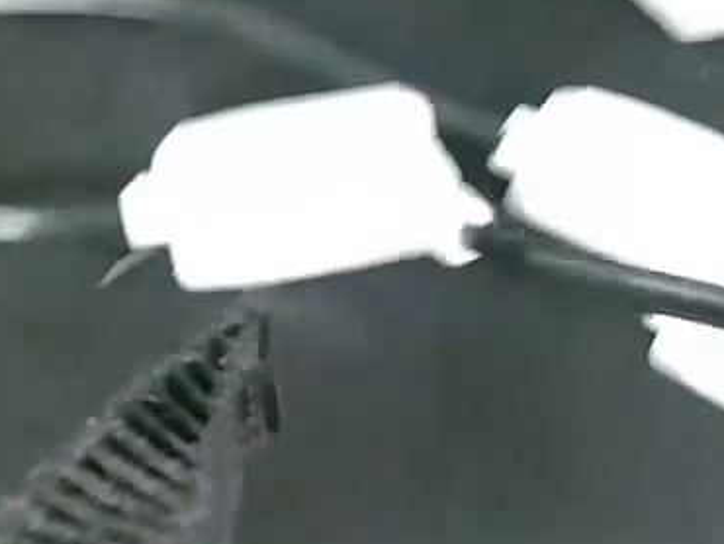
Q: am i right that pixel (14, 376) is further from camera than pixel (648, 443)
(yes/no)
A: No.
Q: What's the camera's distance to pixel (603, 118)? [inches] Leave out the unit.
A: 7.3
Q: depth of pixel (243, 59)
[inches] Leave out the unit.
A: 6.8
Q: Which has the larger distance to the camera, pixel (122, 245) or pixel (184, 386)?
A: pixel (122, 245)
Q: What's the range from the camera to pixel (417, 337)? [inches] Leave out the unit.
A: 7.6
